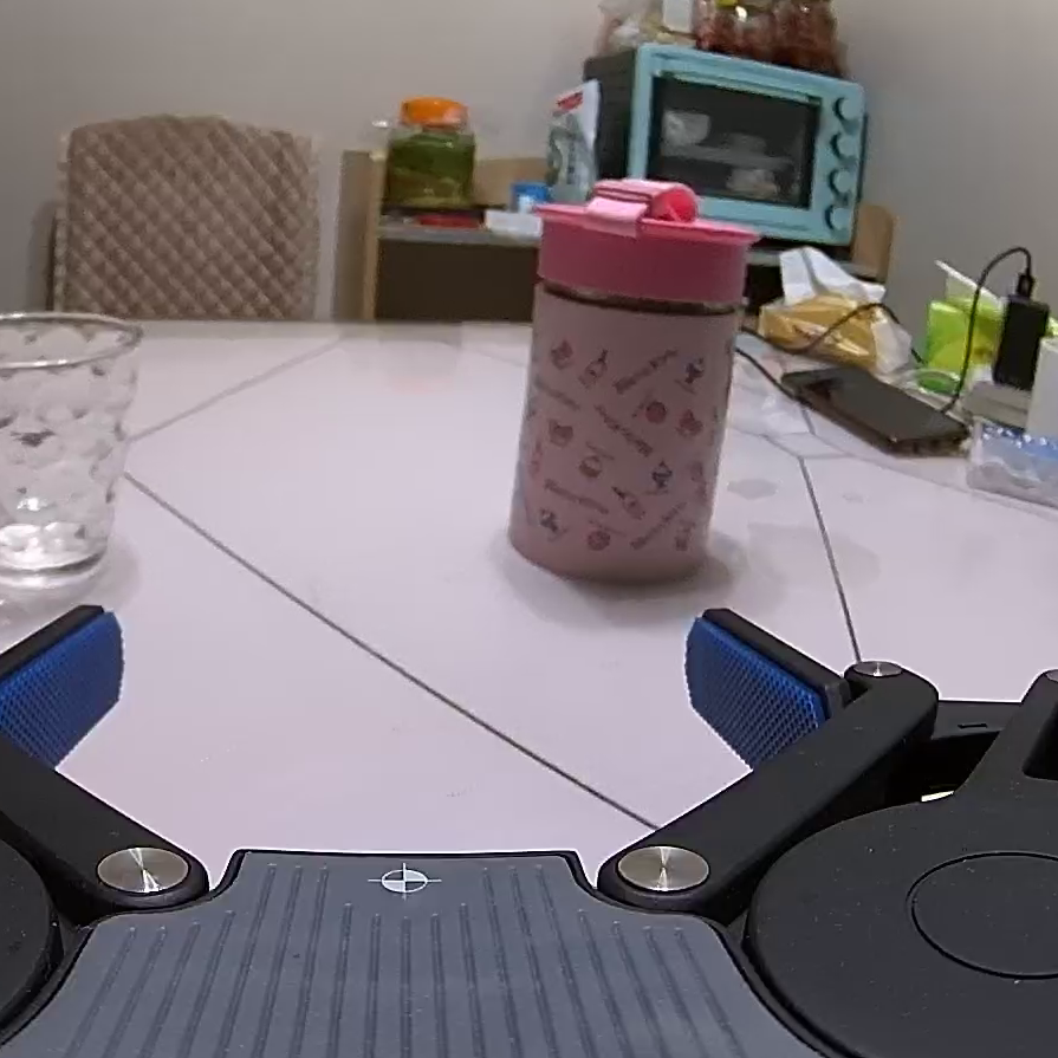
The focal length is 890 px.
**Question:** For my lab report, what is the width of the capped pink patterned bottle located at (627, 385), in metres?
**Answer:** 0.078 m, roughly.

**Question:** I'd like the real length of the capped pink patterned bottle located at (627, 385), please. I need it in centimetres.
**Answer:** About 15.0 cm, I think.

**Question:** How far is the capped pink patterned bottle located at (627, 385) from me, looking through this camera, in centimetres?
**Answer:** That's 30.8 cm.

